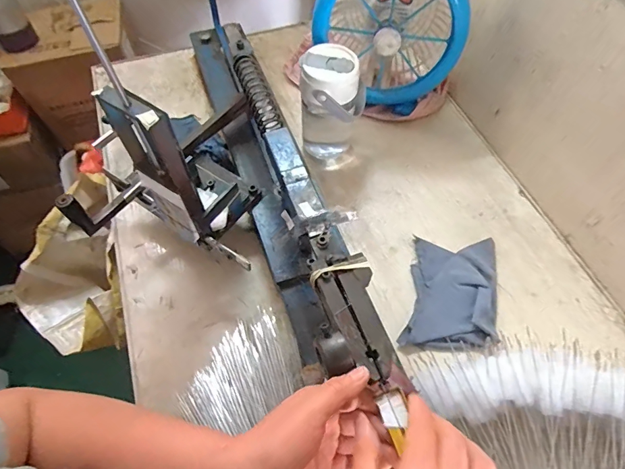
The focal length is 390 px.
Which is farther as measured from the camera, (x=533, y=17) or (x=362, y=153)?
(x=362, y=153)

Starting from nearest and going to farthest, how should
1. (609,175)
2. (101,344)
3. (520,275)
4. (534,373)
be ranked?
(534,373) → (609,175) → (520,275) → (101,344)

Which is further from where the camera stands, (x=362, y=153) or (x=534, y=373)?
(x=362, y=153)

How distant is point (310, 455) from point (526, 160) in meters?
0.54

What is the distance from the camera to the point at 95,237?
2.177ft

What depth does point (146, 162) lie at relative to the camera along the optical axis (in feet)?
1.35

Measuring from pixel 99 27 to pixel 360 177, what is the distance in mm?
851

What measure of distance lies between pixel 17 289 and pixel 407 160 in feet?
2.13

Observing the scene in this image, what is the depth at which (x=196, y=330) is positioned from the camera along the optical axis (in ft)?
1.66

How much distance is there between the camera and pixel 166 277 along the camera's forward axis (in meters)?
0.55

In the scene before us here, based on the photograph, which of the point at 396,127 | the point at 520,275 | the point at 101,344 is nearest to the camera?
the point at 520,275

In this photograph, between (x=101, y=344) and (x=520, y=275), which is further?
(x=101, y=344)

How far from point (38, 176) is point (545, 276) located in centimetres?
125.3

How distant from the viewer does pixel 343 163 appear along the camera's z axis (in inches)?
25.57

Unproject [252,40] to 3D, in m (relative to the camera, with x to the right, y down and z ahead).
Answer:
(-0.121, -0.394, 0.798)

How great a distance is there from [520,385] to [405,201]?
298 mm

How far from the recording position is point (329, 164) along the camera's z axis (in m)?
0.65

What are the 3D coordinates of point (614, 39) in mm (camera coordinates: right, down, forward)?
(335, -217, 441)

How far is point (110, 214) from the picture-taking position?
19.19 inches

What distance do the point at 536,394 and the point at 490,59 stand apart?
0.50m

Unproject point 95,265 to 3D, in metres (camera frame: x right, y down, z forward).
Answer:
(-0.395, 0.056, 0.712)

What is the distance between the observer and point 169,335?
0.50 meters

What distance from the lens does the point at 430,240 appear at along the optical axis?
1.857 feet
